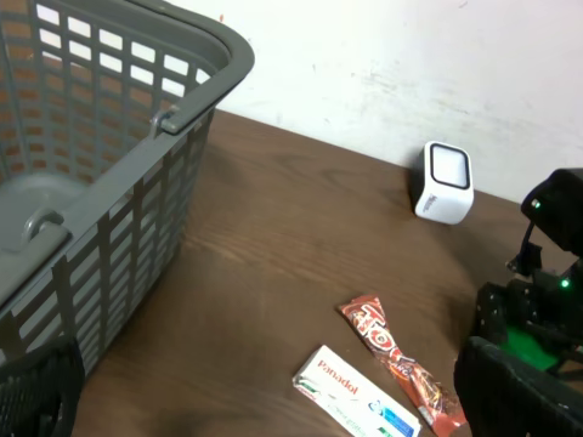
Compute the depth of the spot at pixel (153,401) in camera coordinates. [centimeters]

37.3 cm

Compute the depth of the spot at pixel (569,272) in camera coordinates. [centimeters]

39.6 cm

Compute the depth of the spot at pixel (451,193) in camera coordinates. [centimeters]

65.2 cm

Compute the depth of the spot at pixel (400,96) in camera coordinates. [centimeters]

69.5 cm

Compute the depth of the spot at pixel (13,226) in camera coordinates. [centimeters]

43.5 cm

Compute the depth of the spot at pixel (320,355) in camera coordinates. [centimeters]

43.0 cm

